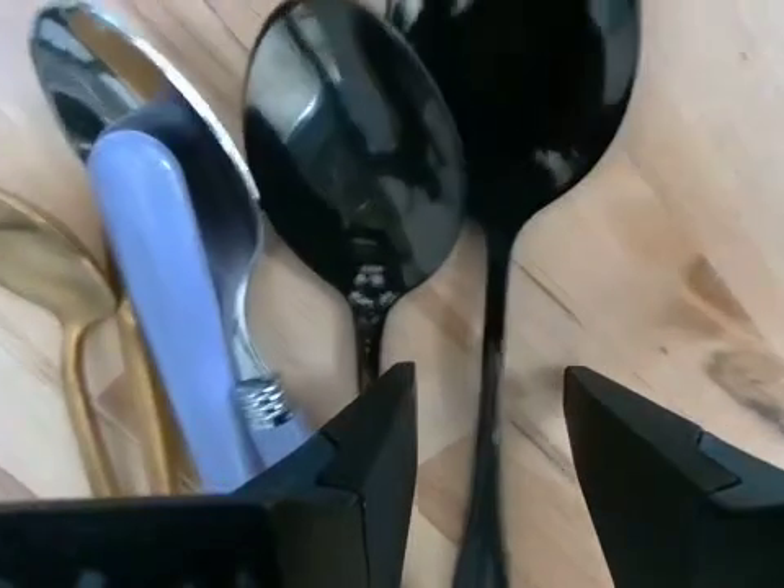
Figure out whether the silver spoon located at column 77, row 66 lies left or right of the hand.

left

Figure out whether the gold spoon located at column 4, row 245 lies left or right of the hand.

left

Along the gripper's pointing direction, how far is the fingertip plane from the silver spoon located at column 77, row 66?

0.7 centimeters

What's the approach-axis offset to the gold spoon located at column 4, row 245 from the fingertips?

1.2 centimeters

